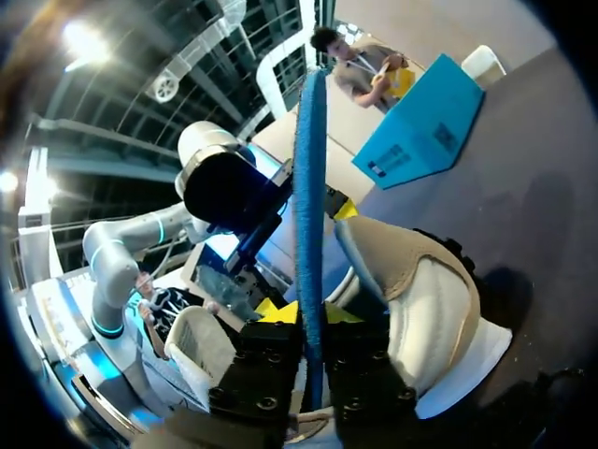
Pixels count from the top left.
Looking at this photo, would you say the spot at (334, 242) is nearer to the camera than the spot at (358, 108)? Yes.
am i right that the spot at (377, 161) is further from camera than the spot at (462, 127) Yes.
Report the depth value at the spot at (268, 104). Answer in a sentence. Along the camera's viewing axis, the spot at (268, 104) is 14.6 ft out.
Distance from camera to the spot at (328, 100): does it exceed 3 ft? Yes.
